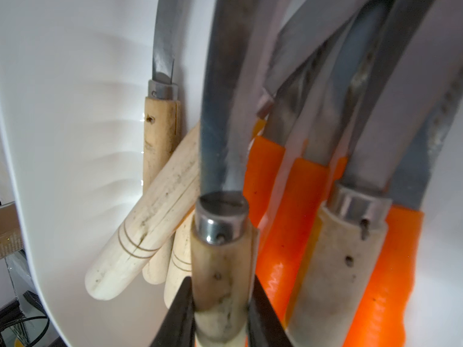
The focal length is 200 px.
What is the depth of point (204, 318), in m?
0.07
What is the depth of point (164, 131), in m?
0.12
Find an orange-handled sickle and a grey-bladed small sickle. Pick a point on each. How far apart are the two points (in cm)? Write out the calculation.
Orange-handled sickle: pixel (376, 335), depth: about 9.3 cm
Grey-bladed small sickle: pixel (165, 64), depth: about 11.2 cm
Offset in the image plane: about 16.2 cm
Depth offset = 11.2 - 9.3 = 1.9 cm
Total distance = sqrt(offset in the image plane^2 + depth offset^2) = sqrt(16.2^2 + 1.9^2) = 16.3 cm
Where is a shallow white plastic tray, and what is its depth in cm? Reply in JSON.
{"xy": [68, 49], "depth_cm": 9.4}
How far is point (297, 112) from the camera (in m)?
0.09
